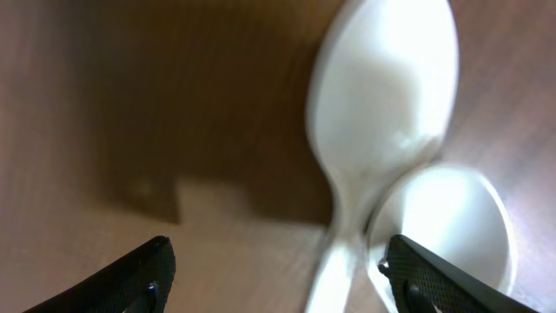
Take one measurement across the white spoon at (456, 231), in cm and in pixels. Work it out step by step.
Physical size ≈ 4.5 cm
Edges: (368, 245), (509, 224)
Apparent size = √((509 - 368)² + (245 - 224)²) = 143 px
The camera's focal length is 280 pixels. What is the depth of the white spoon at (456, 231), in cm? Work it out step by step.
Distance = focal length · physical size / apparent size = 280 · 4.5 / 143 = 8.8 cm
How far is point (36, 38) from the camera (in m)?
0.094
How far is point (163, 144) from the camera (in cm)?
9.9
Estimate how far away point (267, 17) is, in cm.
8.1
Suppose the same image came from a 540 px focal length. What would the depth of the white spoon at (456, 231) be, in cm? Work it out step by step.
Distance = focal length · physical size / apparent size = 540 · 4.5 / 143 = 17.0 cm
